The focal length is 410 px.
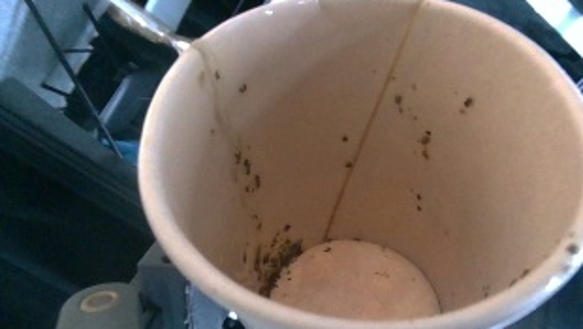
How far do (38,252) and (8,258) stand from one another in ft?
0.22

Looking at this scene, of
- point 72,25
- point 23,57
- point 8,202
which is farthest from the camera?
point 72,25

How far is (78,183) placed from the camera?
128.7cm

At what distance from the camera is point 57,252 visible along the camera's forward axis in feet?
3.71

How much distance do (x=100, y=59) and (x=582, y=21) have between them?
7.421 ft

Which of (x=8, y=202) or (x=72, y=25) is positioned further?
(x=72, y=25)

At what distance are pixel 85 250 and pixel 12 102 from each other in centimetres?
52.6

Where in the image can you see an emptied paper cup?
(367,194)

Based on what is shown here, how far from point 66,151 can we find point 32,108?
200mm

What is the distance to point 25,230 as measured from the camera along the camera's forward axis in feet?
3.72

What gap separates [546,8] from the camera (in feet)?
6.05

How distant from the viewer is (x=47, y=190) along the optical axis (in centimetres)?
126.8

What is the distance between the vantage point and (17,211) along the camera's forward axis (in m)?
1.16

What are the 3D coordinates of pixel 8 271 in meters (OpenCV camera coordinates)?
(-0.693, 0.264, 1.023)

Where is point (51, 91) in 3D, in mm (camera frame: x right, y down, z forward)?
(-1130, -344, 2006)

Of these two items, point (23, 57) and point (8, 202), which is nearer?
point (8, 202)

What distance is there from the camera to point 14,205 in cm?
117.0

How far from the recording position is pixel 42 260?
1094mm
